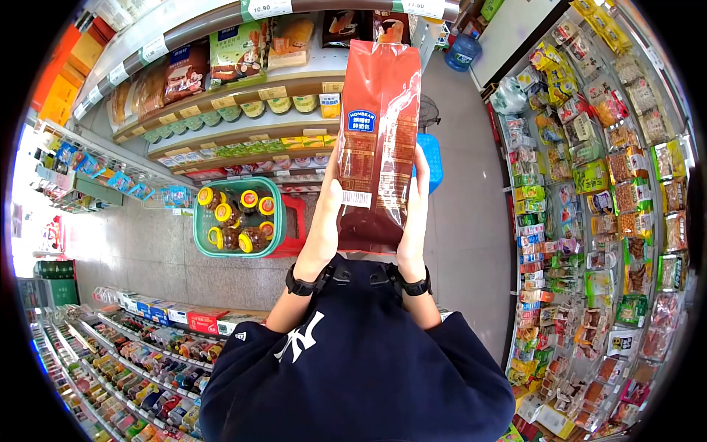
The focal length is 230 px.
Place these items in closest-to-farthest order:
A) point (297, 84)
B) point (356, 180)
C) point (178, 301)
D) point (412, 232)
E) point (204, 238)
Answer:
point (356, 180) → point (412, 232) → point (297, 84) → point (204, 238) → point (178, 301)

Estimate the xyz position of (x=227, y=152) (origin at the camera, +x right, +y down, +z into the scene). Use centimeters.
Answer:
(-45.2, -22.5, 66.4)

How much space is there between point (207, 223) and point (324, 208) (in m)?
0.912

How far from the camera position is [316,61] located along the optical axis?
37.7cm

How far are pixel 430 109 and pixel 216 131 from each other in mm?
1235

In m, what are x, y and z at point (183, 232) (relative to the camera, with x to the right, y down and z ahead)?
(-1.425, 0.122, 1.444)

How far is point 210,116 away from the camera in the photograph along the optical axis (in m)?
0.502

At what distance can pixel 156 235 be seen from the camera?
4.661 ft

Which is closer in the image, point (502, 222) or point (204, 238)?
point (204, 238)

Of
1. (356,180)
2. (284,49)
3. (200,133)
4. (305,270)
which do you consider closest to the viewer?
(356,180)

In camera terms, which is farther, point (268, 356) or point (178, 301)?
point (178, 301)

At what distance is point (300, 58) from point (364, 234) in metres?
0.348

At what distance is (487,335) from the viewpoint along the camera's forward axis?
1.549m

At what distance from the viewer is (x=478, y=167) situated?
1668mm

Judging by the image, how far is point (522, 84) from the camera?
1.231 meters

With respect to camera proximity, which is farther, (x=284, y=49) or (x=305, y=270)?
(x=284, y=49)

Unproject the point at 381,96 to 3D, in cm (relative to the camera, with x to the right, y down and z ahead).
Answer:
(2.3, -12.0, 20.3)

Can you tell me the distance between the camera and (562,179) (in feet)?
3.729

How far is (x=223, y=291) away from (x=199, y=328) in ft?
1.156

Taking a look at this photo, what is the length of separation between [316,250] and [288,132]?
0.452m

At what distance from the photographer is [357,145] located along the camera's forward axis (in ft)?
0.722

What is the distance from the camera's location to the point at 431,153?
3.657 ft

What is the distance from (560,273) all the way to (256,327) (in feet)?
6.054
